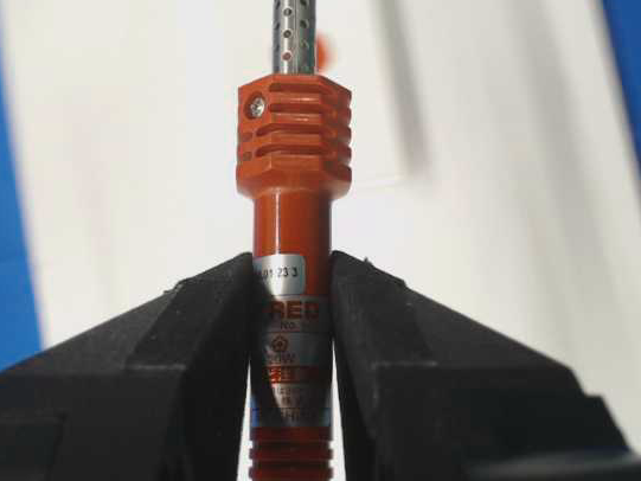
Where along the depth axis is the spot at pixel <468, 37>, counting from the camera, in inches? Just the number. 11.2
Say the depth of the spot at pixel <410, 170>. (in inches) Just the number. 11.0
I want to know how far the soldering iron at <293, 129> is from the spot at pixel <582, 17>. (in inches) Just the number. 6.9
Which one is farther, camera-wise: the soldering iron at <293, 129> or the spot at pixel <102, 386>? soldering iron at <293, 129>
